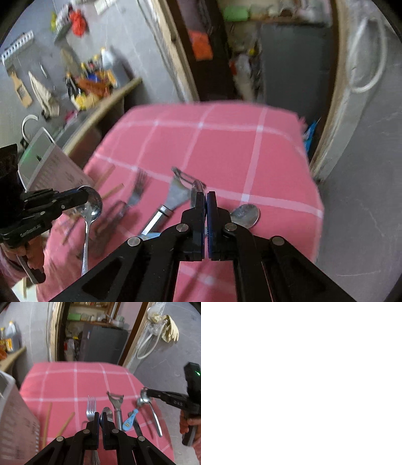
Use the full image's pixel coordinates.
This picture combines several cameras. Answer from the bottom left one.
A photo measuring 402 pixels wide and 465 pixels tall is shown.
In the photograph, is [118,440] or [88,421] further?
[88,421]

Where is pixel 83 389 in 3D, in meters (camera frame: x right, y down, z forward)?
(-0.051, 0.017, 0.247)

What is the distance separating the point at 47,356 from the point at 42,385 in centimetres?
46.8

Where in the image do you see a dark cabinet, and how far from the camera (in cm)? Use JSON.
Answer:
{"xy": [103, 343], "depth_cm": 99.2}

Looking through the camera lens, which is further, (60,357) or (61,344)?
(60,357)

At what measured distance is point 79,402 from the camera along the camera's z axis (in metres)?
0.218

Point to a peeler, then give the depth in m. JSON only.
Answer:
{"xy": [117, 407], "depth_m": 0.232}

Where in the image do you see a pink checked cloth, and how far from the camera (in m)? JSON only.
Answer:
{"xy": [62, 385], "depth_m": 0.238}

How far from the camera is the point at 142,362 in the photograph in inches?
31.30

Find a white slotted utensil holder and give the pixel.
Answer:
[11, 421]

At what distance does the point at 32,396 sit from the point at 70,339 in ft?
4.939

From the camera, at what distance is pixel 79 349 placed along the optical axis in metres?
1.457

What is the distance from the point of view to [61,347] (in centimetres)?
121.9

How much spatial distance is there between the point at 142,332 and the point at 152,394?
2.228 ft

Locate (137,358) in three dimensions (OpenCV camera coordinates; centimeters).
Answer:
(32.9, -23.5, 69.6)

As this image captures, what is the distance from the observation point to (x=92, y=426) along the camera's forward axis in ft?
0.275

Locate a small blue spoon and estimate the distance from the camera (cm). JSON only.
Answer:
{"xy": [129, 421], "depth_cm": 19.2}

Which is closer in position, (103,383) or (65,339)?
(103,383)

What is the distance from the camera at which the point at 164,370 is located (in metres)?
0.557

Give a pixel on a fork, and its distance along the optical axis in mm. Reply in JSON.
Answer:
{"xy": [91, 409], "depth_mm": 211}

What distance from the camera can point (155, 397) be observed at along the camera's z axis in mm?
193

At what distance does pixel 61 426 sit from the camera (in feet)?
0.531

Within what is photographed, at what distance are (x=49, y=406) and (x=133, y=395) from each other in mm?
265
